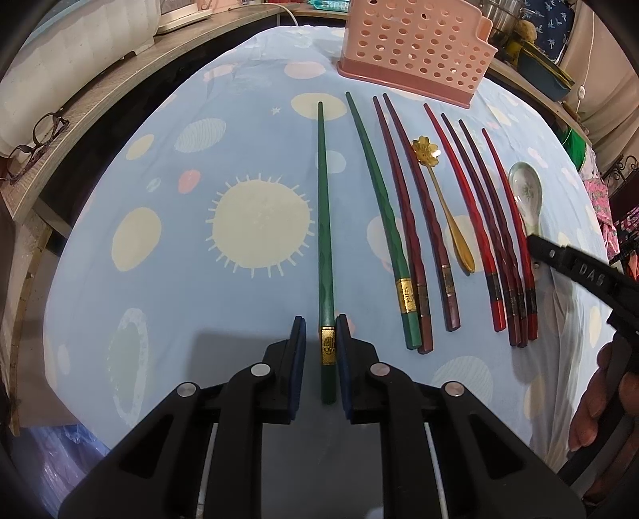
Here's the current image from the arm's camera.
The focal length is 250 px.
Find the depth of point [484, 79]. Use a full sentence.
Seen from the camera, point [484, 79] lies at a depth of 13.3 inches.
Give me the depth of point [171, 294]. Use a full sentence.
The range from the camera to point [171, 294] is 4.9 inches.
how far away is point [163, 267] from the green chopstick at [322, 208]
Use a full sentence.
Measured point to point, the green chopstick at [322, 208] and point [163, 267] are 4.2 inches apart.
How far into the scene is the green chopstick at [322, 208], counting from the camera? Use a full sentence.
The estimated depth of the green chopstick at [322, 208] from the camera is 6.0 inches.
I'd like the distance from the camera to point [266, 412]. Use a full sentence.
Along the camera's viewing axis, point [266, 412] is 2.4 inches out.
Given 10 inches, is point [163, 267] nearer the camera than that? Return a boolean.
True
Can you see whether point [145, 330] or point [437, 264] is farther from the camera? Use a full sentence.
Of point [145, 330] and point [437, 264], the more remote from the camera is point [437, 264].
